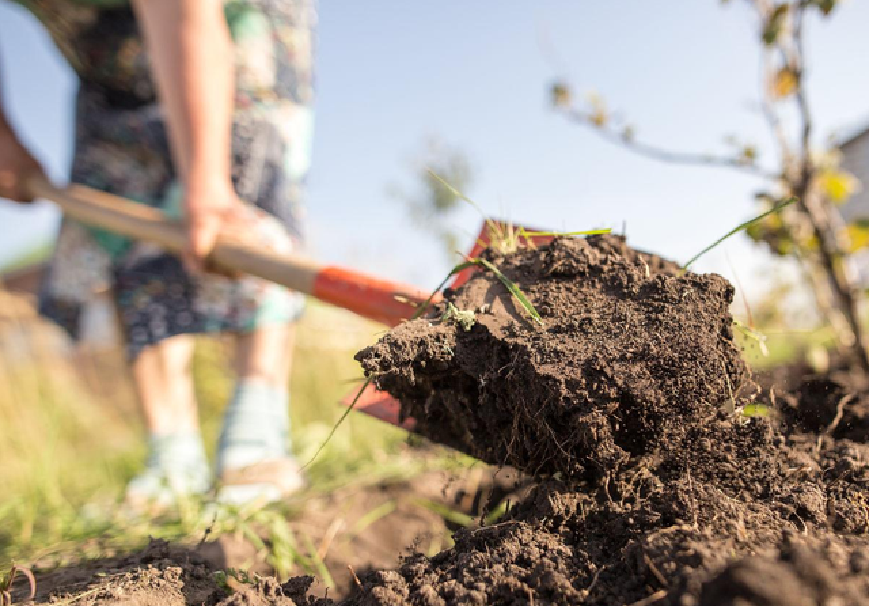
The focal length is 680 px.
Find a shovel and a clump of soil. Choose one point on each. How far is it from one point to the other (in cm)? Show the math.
Shovel: pixel (268, 265), depth ≈ 75.7 cm
Clump of soil: pixel (569, 363), depth ≈ 49.0 cm
Difference in the image plane ≈ 29.3 cm
Depth difference = 75.7 - 49.0 = 26.7 cm
Straight-line distance = sqrt(difference in the image plane^2 + depth difference^2) = sqrt(29.3^2 + 26.7^2) = 39.6 cm
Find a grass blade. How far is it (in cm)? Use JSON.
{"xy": [737, 231], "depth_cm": 53.0}
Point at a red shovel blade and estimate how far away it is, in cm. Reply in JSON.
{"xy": [382, 398], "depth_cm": 64.2}
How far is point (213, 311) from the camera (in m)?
1.009
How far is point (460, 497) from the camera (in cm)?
81.6
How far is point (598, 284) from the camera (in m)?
0.548
